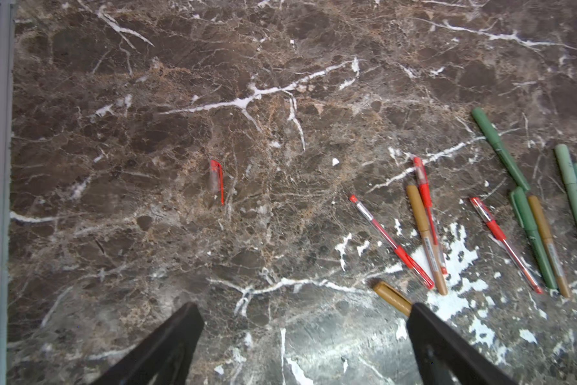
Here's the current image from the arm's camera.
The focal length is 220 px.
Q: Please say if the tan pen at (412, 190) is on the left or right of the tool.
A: right
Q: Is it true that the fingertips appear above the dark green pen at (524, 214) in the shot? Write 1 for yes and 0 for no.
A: 0
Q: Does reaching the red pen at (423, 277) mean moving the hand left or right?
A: right
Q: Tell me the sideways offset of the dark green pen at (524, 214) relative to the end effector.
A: 13 inches right
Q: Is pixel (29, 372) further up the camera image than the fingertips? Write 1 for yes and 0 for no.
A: 0
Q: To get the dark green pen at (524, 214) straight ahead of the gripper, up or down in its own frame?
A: down
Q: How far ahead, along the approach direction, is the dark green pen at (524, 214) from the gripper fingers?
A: 8 inches
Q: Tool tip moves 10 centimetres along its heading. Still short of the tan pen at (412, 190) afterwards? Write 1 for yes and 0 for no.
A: 1
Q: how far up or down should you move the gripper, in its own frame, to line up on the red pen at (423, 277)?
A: 5 inches down
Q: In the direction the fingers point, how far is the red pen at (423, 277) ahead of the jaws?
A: 5 inches
